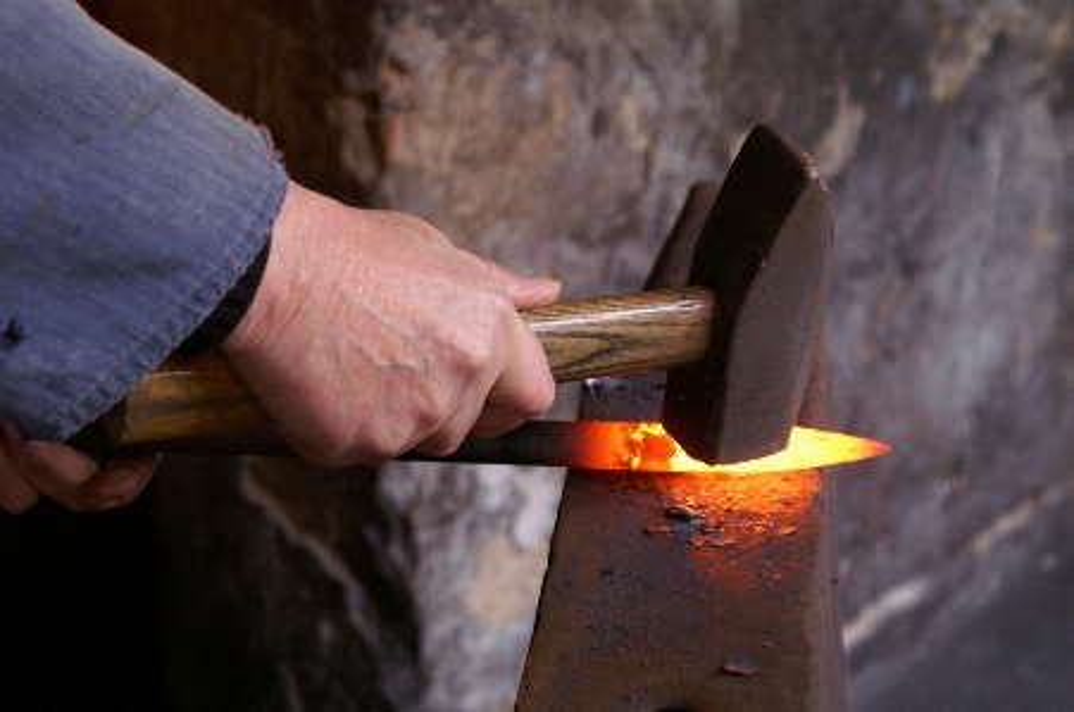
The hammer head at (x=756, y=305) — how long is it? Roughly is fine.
The longest side of the hammer head at (x=756, y=305) is approximately 120 millimeters.
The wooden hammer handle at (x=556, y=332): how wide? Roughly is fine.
The wooden hammer handle at (x=556, y=332) is roughly 27 millimeters across.
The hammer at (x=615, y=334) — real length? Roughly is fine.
Based on the photo, the length of the hammer at (x=615, y=334) is estimated at 280 millimeters.
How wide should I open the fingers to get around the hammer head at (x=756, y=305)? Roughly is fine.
The hammer head at (x=756, y=305) has a width of 50 millimeters.
